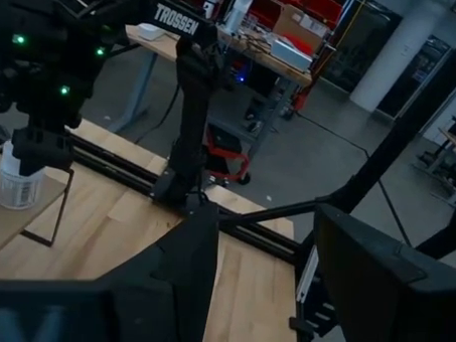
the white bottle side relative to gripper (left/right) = left
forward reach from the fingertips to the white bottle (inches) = 11.8
